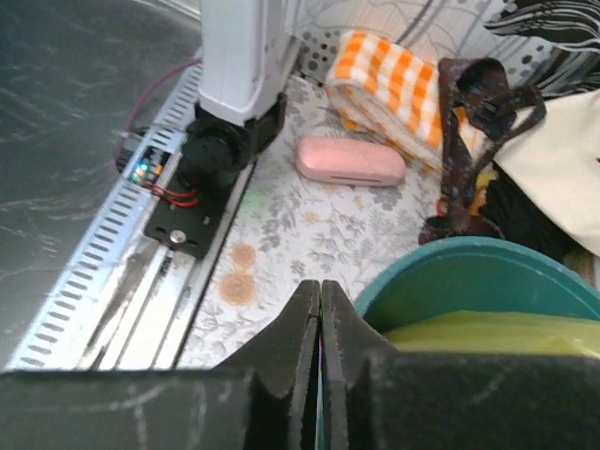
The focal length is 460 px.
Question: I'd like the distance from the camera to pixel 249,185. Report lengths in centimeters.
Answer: 57.5

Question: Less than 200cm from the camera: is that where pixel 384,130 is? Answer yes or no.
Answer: yes

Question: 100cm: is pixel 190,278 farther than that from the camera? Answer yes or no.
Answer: no

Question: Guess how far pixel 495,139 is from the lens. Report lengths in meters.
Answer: 0.645

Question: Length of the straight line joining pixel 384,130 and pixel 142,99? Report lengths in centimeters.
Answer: 32.4

